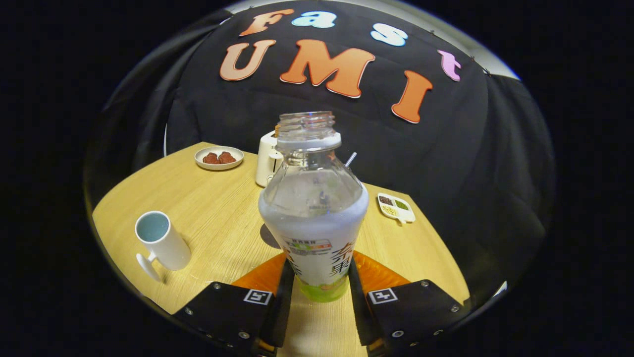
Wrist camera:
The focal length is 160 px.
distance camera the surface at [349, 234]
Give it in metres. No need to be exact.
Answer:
0.08 m
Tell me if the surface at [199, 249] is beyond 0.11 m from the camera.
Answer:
yep
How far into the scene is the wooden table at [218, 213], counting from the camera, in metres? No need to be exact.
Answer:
0.32 m
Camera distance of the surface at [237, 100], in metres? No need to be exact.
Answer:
0.59 m
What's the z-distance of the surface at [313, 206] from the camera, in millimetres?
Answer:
72 mm
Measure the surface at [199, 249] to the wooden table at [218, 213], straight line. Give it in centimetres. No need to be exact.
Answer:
12 cm
